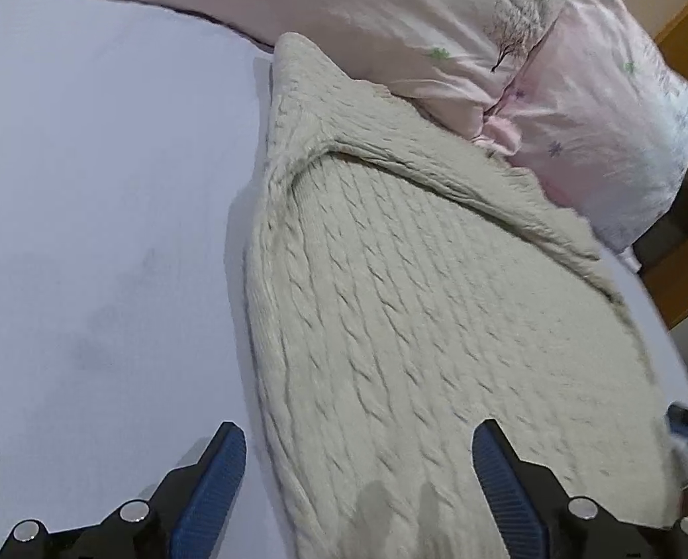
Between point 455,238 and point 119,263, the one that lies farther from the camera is point 455,238.
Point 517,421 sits 0.18 metres from the camera.
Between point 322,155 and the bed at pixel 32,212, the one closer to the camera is the bed at pixel 32,212.
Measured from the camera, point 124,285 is 0.13 metres away.
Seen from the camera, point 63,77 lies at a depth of 0.18 metres.
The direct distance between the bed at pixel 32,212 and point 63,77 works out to 0.12 metres.
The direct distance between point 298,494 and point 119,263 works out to 0.10 metres.
